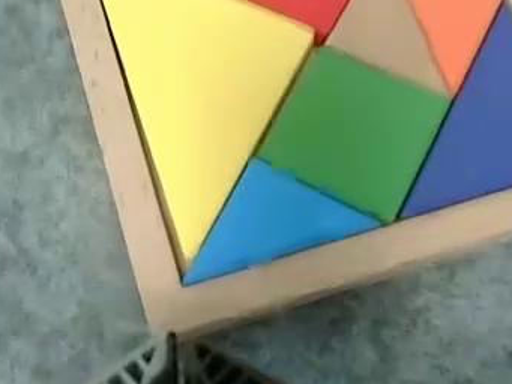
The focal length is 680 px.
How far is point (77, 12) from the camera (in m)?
0.17
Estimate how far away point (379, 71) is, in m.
0.17
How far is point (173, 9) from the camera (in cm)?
17.4
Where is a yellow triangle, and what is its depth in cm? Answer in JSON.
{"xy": [212, 60], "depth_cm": 17.1}
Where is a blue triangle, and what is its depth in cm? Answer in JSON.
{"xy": [272, 218], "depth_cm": 16.0}
